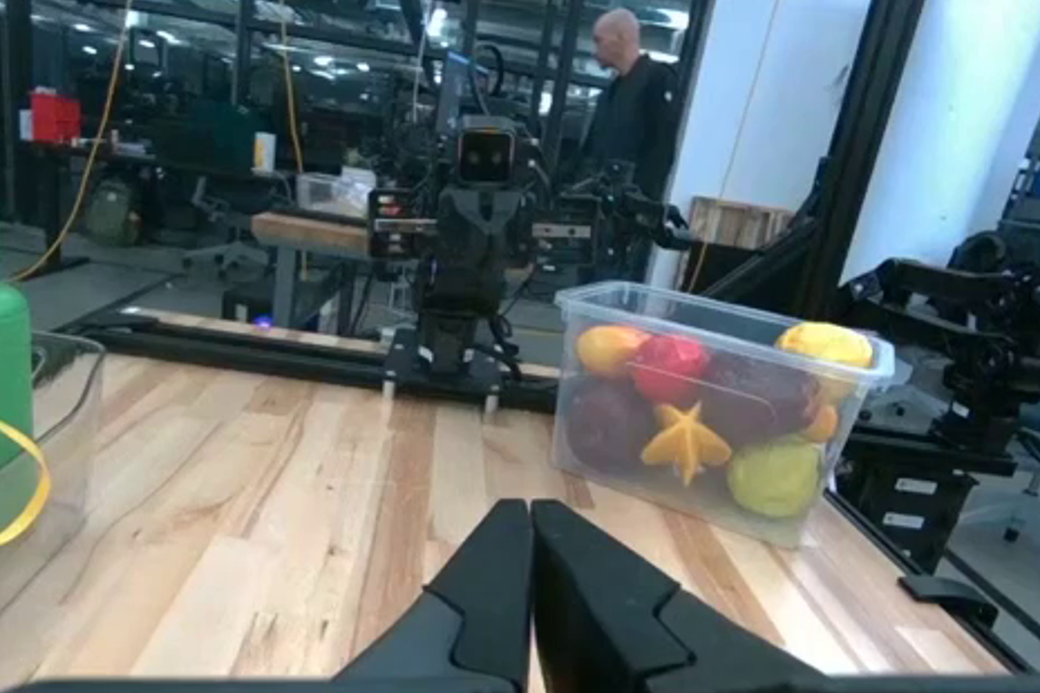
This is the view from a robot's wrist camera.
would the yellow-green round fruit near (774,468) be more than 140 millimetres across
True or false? False.
